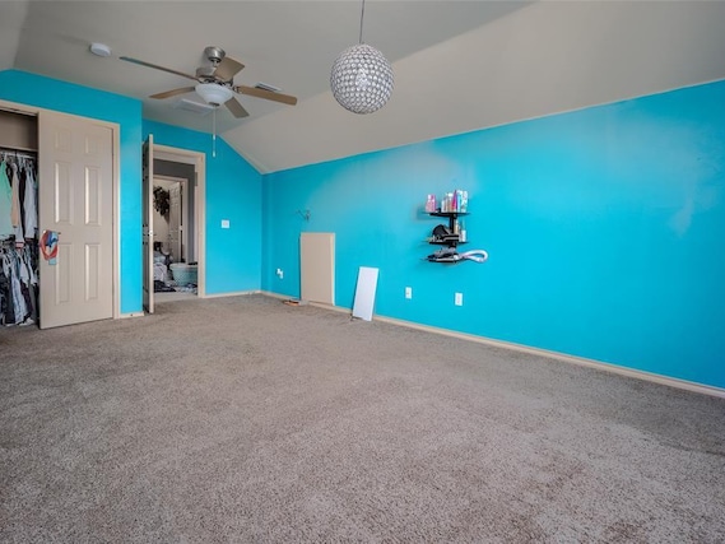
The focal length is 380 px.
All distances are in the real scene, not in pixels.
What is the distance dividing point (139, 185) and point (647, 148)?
16.2ft

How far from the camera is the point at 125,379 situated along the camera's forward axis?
2570 millimetres

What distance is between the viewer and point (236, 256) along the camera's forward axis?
20.9 feet

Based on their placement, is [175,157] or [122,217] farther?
[175,157]

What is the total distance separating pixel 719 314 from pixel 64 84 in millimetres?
5980

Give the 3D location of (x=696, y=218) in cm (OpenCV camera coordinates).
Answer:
(225, -36, 248)

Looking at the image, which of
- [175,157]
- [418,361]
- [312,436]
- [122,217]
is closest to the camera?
[312,436]

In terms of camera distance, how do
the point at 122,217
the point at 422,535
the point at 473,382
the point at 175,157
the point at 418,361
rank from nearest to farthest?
the point at 422,535 → the point at 473,382 → the point at 418,361 → the point at 122,217 → the point at 175,157

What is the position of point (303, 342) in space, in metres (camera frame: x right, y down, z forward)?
(-0.53, 0.65, 3.54)

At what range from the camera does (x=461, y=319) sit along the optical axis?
3822 mm

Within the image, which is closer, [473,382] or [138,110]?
[473,382]

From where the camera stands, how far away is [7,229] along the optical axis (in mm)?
3960

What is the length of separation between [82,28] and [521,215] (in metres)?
3.80

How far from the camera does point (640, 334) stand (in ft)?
8.89

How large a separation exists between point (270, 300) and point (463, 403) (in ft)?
14.0

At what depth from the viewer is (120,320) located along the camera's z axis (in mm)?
4346

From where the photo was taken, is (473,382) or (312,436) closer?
(312,436)

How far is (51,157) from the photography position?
389 cm

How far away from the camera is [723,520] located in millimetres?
1289

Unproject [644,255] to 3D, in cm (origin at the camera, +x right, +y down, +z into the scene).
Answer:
(205, -12, 269)

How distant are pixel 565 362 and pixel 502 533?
2167mm

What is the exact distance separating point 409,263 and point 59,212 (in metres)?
3.63

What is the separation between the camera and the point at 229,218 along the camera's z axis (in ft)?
20.6
